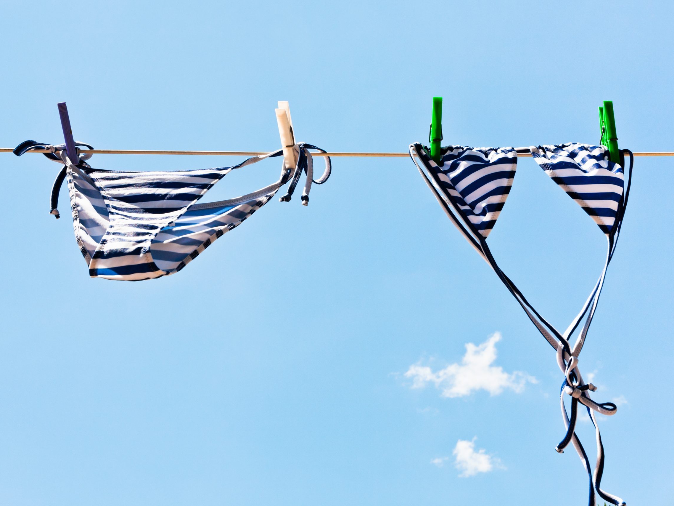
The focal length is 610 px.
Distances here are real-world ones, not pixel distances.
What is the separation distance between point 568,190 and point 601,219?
24 cm

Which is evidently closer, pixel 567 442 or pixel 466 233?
pixel 567 442

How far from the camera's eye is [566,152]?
3.56 metres

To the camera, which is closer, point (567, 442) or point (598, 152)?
point (567, 442)

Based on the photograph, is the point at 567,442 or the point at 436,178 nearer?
the point at 567,442

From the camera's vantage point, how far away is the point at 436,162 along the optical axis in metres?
3.43

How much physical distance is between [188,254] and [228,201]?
423 millimetres

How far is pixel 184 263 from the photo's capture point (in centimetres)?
299

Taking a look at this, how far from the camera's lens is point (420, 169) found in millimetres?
3383

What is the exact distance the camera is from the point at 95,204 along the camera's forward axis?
10.8ft

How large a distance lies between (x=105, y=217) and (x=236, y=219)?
0.69m

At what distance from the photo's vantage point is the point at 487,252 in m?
3.15

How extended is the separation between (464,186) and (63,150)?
2.26 m

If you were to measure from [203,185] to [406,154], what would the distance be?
1.12 m

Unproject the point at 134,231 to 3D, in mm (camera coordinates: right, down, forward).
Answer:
(-998, -104, 3022)

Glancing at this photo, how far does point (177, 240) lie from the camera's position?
3.04m

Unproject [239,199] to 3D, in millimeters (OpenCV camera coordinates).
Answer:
(-526, -287, 3288)

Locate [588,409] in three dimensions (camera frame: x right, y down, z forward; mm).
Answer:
(1147, 712, 2769)

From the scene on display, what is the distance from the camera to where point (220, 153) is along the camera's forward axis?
10.5 ft

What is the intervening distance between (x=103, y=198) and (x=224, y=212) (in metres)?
0.69

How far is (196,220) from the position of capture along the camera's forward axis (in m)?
3.20
